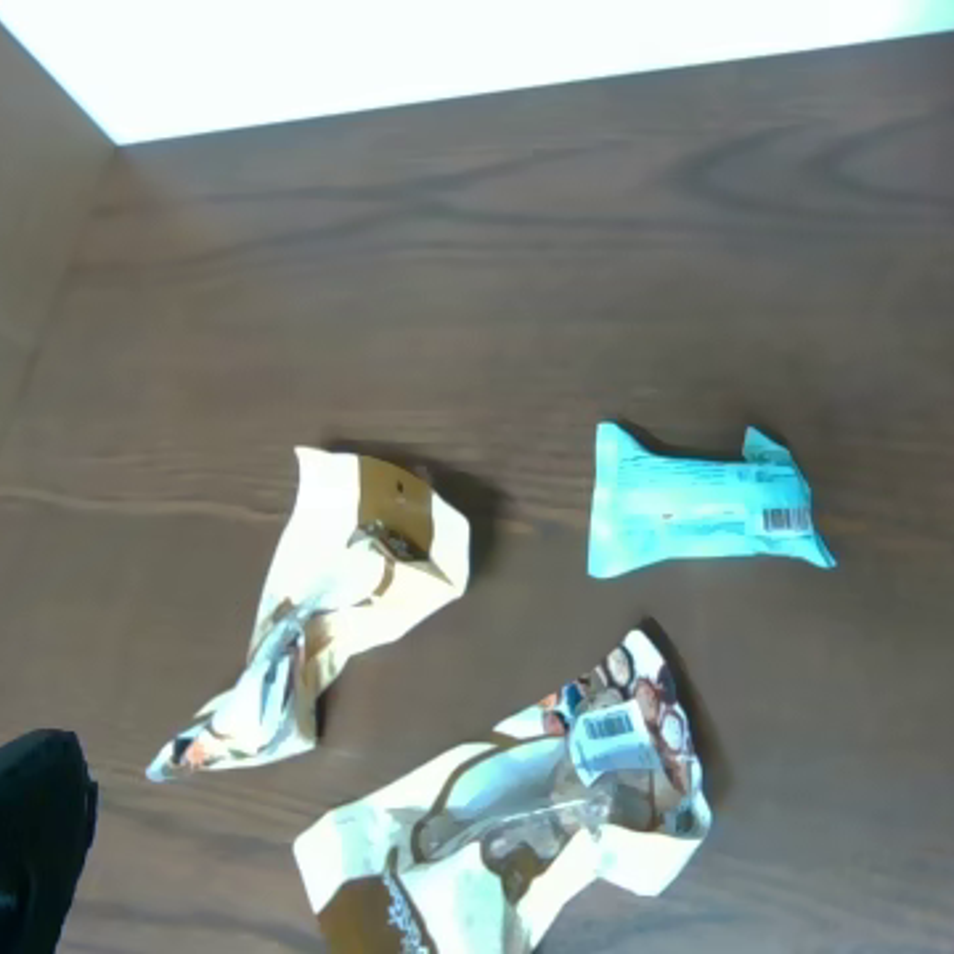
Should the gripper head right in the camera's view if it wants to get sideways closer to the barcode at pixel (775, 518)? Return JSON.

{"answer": "yes"}

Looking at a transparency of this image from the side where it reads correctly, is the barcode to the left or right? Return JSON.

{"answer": "right"}

